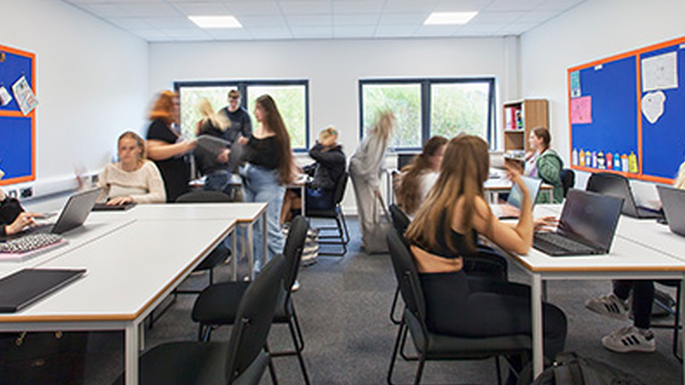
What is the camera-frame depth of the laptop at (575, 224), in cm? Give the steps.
Opposite edges: (535, 233), (615, 233)
Physical span parallel to the image plane ≈ 34.6 cm
Span in pixels = 615 − 535 = 80 px
Focal length ≈ 430 px
Depth = focal length × physical span ÷ span in pixels = 430 × 34.6 ÷ 80 = 186.0 cm
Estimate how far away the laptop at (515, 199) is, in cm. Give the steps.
Opposite edges: (535, 177), (504, 218)
Physical span parallel to the image plane ≈ 29.6 cm
Span in pixels = √((535 − 504)² + (218 − 177)²) = 51 px
Depth = focal length × physical span ÷ span in pixels = 430 × 29.6 ÷ 51 = 249.6 cm
